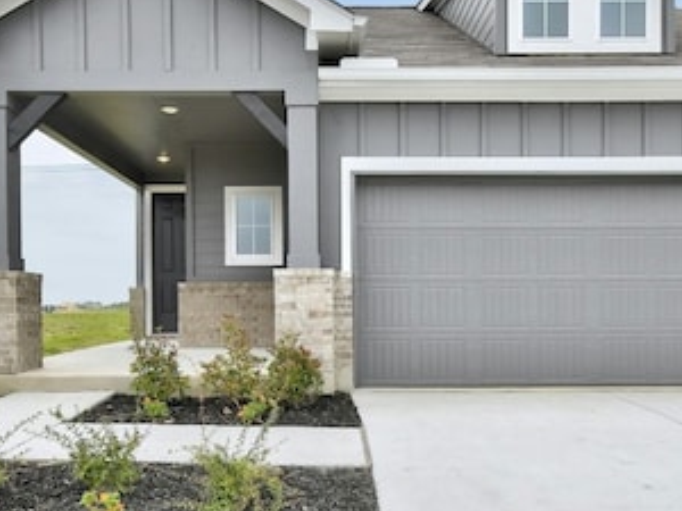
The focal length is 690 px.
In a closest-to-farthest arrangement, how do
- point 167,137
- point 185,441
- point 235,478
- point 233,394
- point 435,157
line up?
point 235,478 < point 185,441 < point 233,394 < point 435,157 < point 167,137

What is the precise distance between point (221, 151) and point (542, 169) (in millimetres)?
5183

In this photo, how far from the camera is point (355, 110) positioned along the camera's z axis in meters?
7.69

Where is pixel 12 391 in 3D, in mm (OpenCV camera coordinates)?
(-3481, 1456, 7245)

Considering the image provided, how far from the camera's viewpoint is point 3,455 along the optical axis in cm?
443

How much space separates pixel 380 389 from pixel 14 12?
18.3 feet

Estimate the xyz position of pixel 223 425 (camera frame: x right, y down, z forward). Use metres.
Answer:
(-0.99, 1.45, 5.79)

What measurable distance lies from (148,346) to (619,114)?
5.56m

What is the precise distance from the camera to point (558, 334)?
25.2 ft

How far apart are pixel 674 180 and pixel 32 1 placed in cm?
715

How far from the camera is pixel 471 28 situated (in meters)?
9.82

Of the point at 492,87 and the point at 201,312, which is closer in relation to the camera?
the point at 492,87

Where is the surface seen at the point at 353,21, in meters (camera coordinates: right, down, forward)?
(0.12, -2.36, 7.26)

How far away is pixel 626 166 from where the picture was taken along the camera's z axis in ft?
25.1

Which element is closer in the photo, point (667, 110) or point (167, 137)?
point (667, 110)

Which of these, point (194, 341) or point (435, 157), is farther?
point (194, 341)

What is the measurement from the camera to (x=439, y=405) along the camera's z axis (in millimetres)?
6652

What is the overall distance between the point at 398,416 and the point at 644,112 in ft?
14.3

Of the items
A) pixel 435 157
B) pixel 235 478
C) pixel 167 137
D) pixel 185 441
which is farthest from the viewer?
pixel 167 137

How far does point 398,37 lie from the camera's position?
9.38m

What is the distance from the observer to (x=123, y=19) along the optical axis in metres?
7.47

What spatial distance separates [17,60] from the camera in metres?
7.49

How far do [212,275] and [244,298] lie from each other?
70 centimetres
